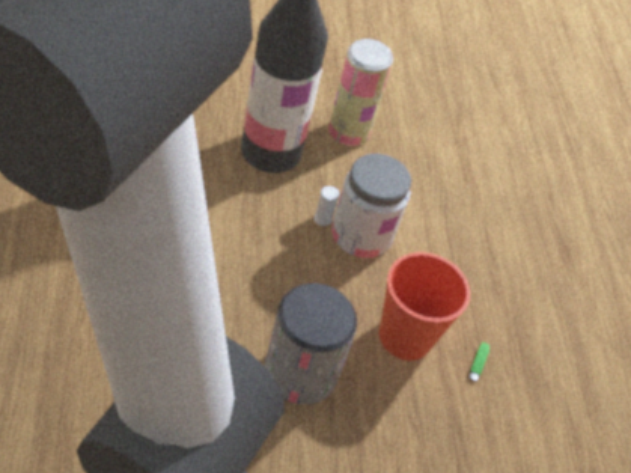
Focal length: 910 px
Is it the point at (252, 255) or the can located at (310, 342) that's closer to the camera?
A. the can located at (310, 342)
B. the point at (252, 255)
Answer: A
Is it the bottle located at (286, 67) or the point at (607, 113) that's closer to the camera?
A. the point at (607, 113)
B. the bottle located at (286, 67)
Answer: B
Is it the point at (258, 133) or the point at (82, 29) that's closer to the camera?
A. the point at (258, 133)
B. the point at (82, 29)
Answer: B
